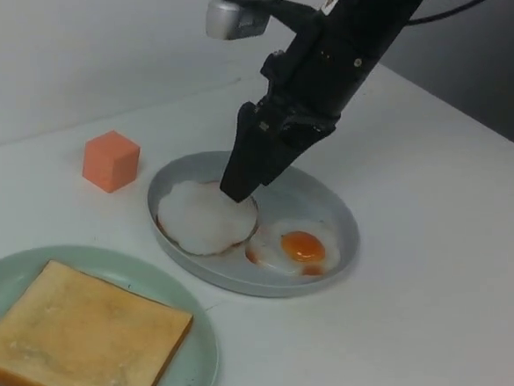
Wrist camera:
Tap the white egg at pixel (206, 222) on its right side, camera view. Does the white egg at pixel (206, 222) end up farther or closer, relative to the toast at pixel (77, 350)?
closer
If the photo is rotated 90 degrees clockwise, which ends up farther right: the white egg at pixel (206, 222) or the toast?
the white egg
Is the pixel column number of the toast higher than that of the image's centre column?
no
